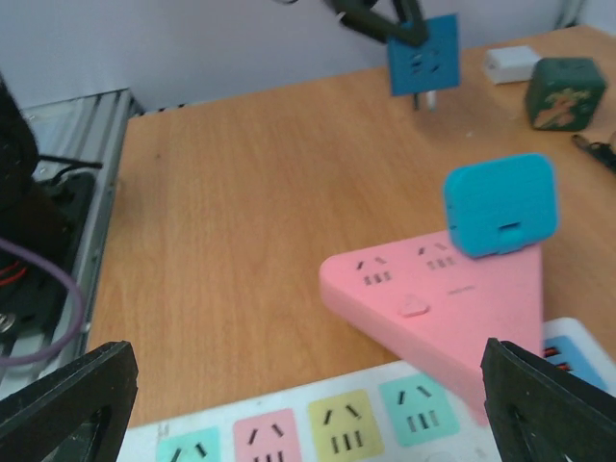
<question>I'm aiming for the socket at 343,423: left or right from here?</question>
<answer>Right for the socket at 343,423.</answer>
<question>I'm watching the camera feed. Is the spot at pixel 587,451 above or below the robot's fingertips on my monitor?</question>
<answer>In the image, the spot at pixel 587,451 is below the robot's fingertips.</answer>
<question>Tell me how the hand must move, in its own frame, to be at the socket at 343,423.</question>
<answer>Go 1.9 centimeters to the right, 11.0 centimeters down and 6.6 centimeters forward.</answer>
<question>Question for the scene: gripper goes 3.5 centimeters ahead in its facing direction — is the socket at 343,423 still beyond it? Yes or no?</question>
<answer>yes</answer>
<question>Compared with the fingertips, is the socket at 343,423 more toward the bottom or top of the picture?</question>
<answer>The socket at 343,423 is closer to the bottom edge than the fingertips.</answer>
